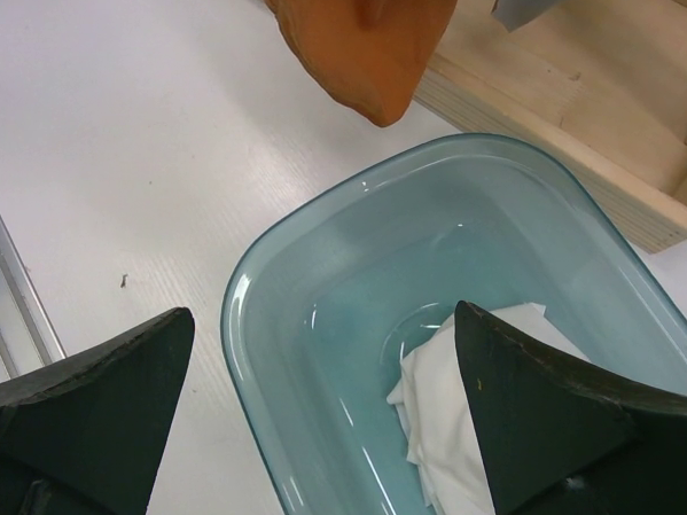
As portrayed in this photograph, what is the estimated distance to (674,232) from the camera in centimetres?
32.2

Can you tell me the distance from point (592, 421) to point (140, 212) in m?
0.409

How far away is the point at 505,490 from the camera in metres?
0.105

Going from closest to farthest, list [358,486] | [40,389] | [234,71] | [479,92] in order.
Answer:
[40,389] → [358,486] → [479,92] → [234,71]

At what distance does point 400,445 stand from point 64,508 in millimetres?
284

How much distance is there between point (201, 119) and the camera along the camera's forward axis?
0.427 meters

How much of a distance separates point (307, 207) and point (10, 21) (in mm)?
438

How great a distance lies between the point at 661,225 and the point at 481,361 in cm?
28.6

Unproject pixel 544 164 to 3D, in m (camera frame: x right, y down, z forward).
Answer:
(0.127, -0.059, 0.287)

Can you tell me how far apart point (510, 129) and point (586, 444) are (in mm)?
326

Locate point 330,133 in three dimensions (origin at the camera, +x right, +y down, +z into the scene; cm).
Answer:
(-1.2, -11.2, 41.2)

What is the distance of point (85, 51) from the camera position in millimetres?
461

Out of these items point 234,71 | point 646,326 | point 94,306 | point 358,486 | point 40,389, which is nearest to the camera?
point 40,389

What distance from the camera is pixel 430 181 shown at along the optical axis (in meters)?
0.315

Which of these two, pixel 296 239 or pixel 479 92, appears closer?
pixel 296 239

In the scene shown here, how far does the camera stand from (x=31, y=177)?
0.425 m

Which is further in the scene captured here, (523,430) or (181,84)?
(181,84)

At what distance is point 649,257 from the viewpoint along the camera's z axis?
36.0 centimetres

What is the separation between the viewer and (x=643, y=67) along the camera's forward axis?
39.8 cm

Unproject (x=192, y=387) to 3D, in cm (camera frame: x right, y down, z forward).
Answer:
(-12.1, 10.4, 36.0)

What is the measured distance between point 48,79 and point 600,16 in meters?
0.541

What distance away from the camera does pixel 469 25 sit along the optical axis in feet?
1.394
